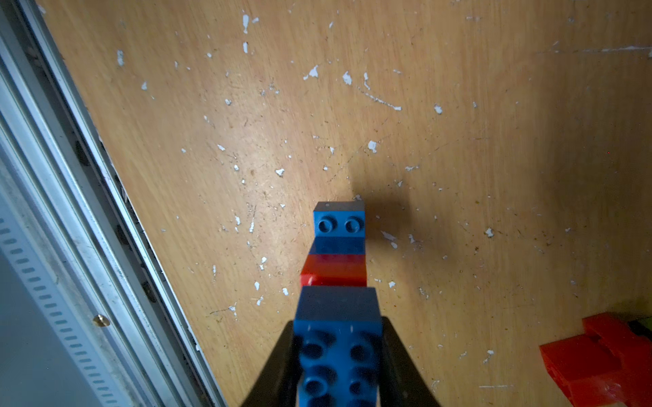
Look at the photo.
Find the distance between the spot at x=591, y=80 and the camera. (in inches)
approx. 5.9 inches
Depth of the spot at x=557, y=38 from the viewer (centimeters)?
approx. 14.6 centimeters
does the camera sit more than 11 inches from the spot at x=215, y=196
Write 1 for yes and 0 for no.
0
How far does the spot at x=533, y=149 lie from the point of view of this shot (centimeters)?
approx. 16.6 centimeters
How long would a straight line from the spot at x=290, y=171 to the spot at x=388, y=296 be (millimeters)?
approx. 140 millimeters
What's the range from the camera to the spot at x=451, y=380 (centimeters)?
approx. 23.5 centimeters
